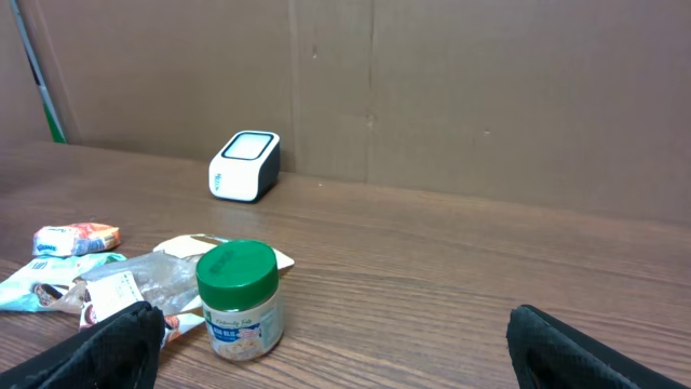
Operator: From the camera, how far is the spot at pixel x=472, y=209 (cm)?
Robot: ~56.5 centimeters
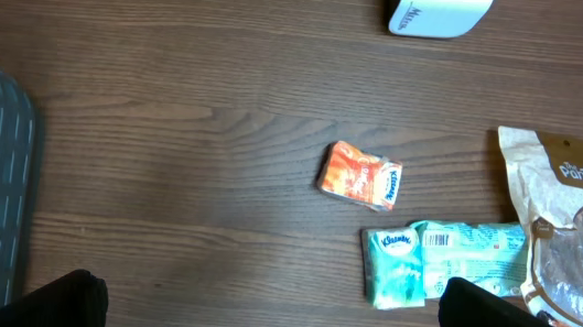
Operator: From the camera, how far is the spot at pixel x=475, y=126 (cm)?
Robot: ~40.4 centimeters
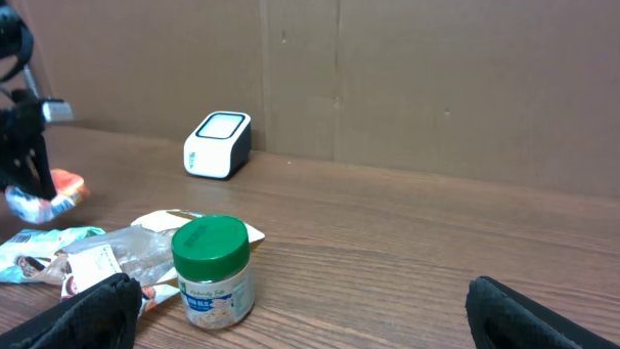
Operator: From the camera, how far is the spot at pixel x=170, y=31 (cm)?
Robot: ~67.1 centimeters
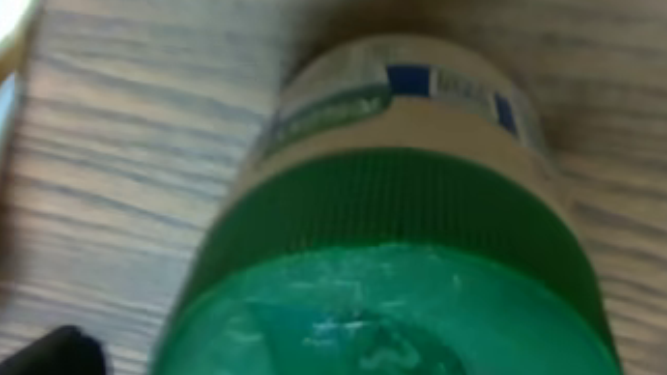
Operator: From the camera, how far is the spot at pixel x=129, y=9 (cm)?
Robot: ~15.6 centimeters
